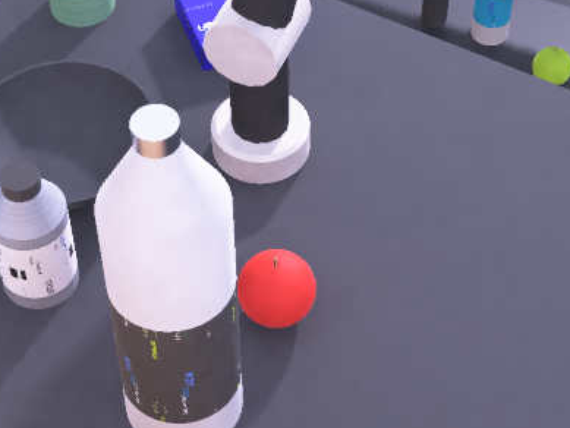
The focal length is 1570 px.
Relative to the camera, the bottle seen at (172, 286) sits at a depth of 993 mm.
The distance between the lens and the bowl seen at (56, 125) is 1349 mm.
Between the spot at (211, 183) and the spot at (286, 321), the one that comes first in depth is the spot at (211, 183).
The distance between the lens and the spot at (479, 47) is 2576 mm.
